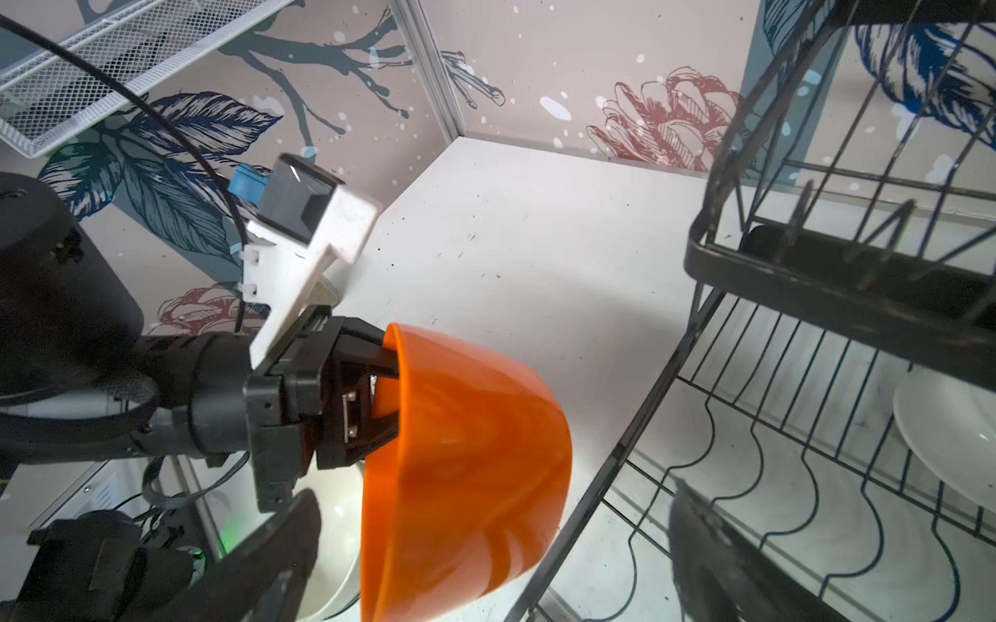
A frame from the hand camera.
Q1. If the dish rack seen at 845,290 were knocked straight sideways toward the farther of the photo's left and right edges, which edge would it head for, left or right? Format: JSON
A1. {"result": "left"}

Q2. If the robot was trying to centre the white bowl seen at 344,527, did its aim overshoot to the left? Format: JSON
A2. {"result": "no"}

